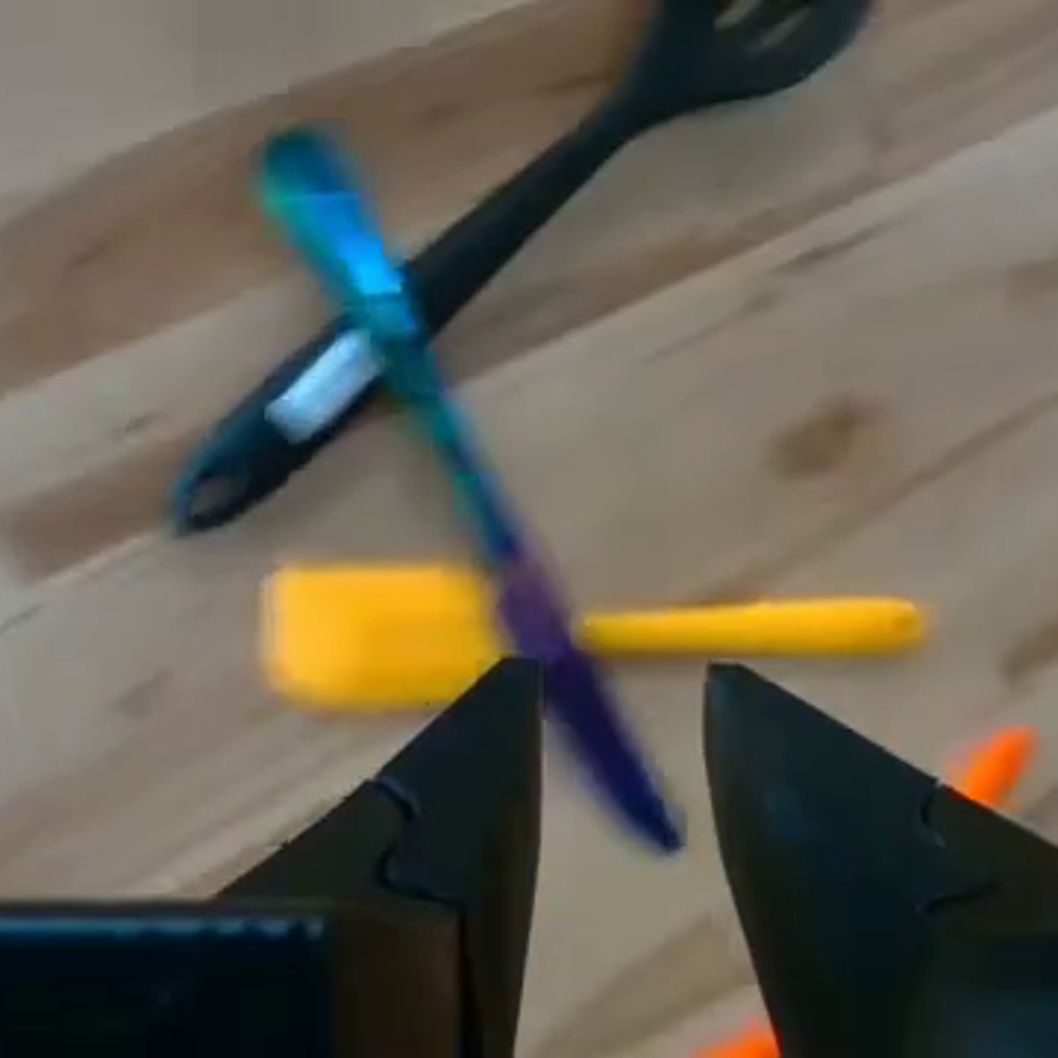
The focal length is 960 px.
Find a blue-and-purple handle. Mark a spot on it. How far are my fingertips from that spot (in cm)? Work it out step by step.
Where the fingertips would meet: pixel (618, 703), depth: about 11.0 cm
Blue-and-purple handle: pixel (489, 512), depth: about 26.0 cm
Ahead = object depth - fingertip depth = 26.0 - 11.0 = 15.0 cm
Right of the fingertips: about -2.1 cm
Down from the fingertips: about -2.6 cm
Total distance = sqrt(ahead^2 + right^2 + down^2) = sqrt(15.0^2 + (-2.1)^2 + (-2.6)^2) = 15.4 cm
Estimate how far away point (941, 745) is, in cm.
32.6
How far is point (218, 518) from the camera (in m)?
0.24
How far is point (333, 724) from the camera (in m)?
0.26
